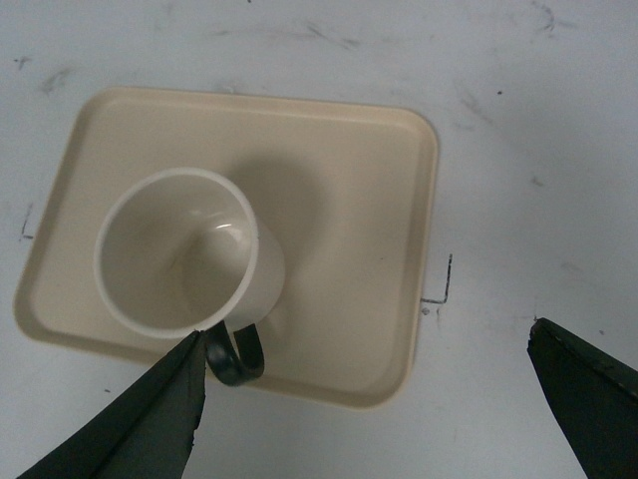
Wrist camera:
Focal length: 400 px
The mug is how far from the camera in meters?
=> The depth at the mug is 0.303 metres.
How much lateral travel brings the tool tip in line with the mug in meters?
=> The left/right gap between the gripper fingers and the mug measures 0.110 metres left.
